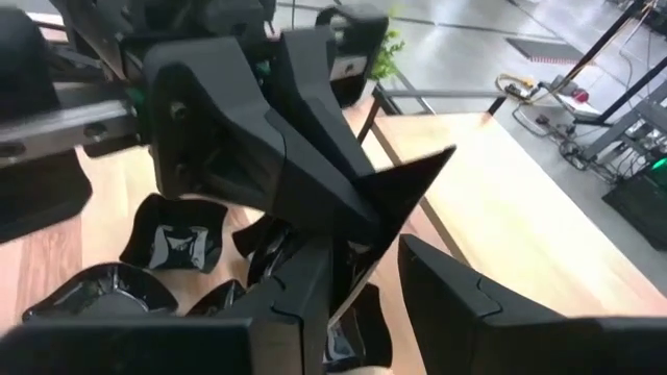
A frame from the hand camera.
Query: L/R offset to the square black plate seen at (411, 188) from the tips? Tell me briefly.
Result: About 1.1 cm right.
Query: Looking through the wrist camera, do I go up or down to face the square black plate seen at (411, 188) head-on? Answer in a sentence.
Result: Go up to aim at the square black plate seen at (411, 188).
